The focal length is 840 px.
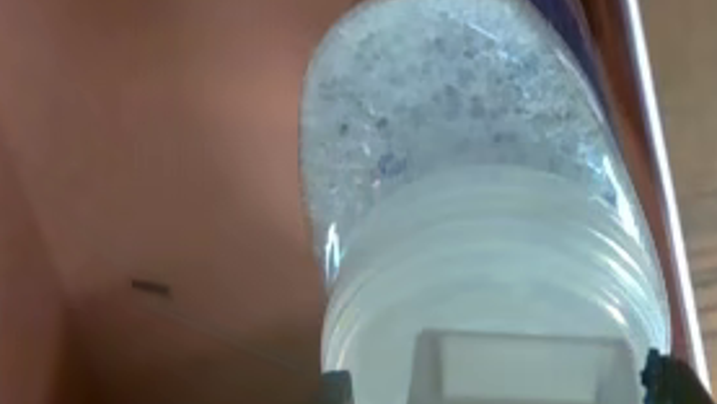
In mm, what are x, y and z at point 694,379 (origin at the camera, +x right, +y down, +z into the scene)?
(35, 18, 86)

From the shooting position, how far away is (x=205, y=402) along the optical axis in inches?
12.00

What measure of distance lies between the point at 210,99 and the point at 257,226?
4.4 cm

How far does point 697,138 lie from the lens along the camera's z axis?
245 mm

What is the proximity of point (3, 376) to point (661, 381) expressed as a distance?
21.8cm

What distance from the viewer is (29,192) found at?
0.282 meters

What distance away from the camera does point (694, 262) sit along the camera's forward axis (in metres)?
0.259

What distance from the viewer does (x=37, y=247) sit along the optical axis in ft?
0.929

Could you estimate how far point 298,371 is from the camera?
11.61 inches

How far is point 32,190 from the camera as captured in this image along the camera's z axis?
0.282 meters

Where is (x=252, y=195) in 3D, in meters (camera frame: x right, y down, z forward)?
(-0.033, -0.003, 0.275)

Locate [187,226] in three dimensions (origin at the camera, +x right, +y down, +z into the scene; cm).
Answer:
(-5.4, 0.7, 28.3)

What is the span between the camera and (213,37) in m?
0.258

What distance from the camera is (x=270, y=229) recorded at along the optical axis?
0.278 meters
